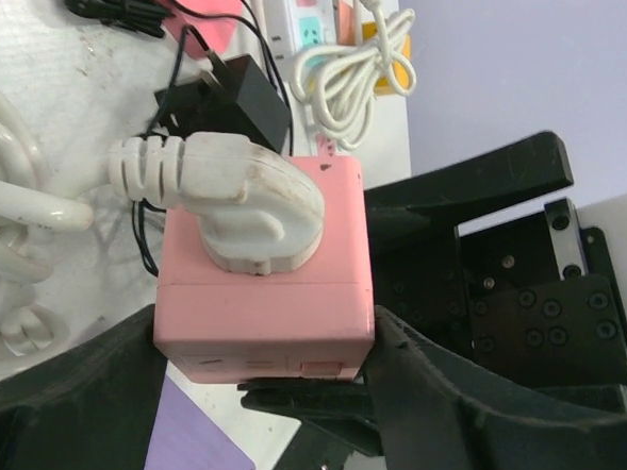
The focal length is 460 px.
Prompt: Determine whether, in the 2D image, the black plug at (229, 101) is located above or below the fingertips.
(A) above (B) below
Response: (A) above

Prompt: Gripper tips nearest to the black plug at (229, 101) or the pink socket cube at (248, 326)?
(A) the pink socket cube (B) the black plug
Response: (A) the pink socket cube

